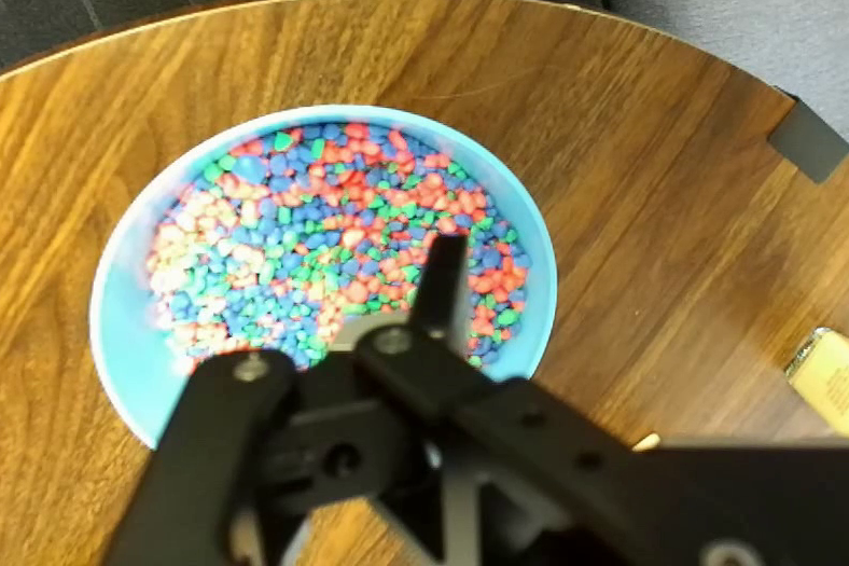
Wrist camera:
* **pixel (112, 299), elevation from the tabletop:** 6 cm
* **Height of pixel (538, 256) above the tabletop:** 6 cm
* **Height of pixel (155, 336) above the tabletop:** 4 cm
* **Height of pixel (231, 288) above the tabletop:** 3 cm
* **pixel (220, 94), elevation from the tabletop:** 0 cm
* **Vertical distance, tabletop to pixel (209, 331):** 4 cm
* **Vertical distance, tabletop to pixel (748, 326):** 0 cm
